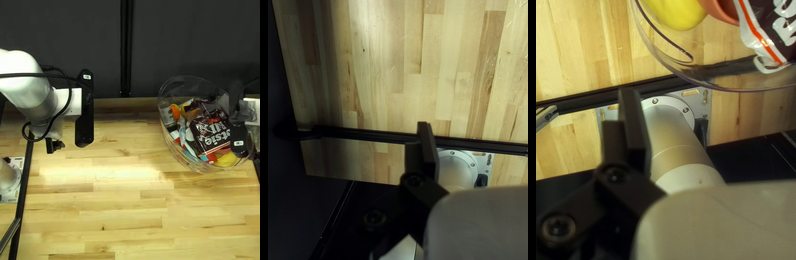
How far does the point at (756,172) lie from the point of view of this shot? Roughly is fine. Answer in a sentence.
The camera is 0.90 m from the point at (756,172).
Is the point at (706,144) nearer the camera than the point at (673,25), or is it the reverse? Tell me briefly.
Should be the point at (673,25).
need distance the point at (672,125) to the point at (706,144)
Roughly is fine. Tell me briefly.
Straight line: 0.17 m.
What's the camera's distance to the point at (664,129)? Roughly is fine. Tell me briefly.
Looks like 0.51 m.
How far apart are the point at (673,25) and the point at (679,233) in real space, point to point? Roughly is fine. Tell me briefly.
~0.32 m
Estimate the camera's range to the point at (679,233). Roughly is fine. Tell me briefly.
0.07 m.
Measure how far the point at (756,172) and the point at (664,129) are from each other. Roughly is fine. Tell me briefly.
Looks like 0.45 m.
